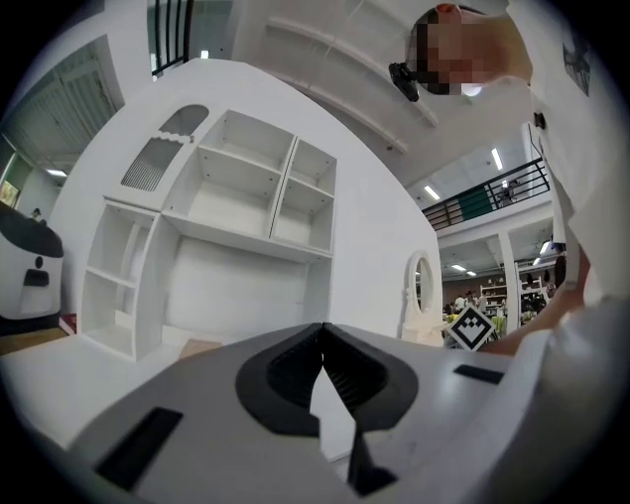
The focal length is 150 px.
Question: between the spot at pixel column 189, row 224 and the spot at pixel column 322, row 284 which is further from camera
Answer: the spot at pixel column 322, row 284

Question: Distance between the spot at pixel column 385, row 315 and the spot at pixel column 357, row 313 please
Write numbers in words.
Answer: thirty-one centimetres

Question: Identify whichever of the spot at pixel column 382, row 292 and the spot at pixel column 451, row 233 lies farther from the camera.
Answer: the spot at pixel column 451, row 233

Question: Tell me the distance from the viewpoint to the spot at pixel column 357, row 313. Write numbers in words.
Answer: ninety-seven centimetres

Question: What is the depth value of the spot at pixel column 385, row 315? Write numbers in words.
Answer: one hundred nine centimetres

